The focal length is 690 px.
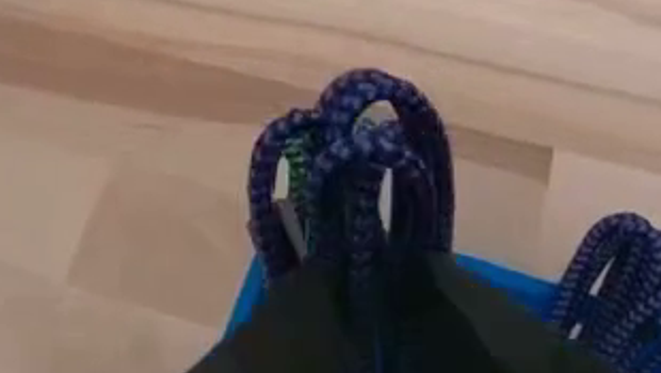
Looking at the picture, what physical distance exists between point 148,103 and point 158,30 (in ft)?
0.104

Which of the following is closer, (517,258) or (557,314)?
(557,314)

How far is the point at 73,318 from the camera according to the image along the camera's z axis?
0.764 ft

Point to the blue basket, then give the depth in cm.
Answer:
(657, 363), 15.6 cm

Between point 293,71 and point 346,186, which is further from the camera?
point 293,71

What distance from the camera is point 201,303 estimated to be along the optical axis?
233 millimetres

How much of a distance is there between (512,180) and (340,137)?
0.151 meters

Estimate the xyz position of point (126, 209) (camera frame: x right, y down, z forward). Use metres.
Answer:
(-0.073, 0.008, 0.245)

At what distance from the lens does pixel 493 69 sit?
0.850ft

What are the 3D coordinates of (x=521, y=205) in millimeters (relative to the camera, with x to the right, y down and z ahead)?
(66, 6, 242)

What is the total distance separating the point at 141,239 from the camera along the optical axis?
0.791ft

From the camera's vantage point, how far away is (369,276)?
0.109 meters

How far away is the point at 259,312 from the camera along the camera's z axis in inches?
3.21

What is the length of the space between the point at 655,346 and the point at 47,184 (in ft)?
0.661

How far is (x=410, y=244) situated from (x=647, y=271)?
0.232 feet

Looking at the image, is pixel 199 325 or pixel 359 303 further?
pixel 199 325

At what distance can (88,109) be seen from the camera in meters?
0.258

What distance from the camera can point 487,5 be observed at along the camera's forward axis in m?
0.268
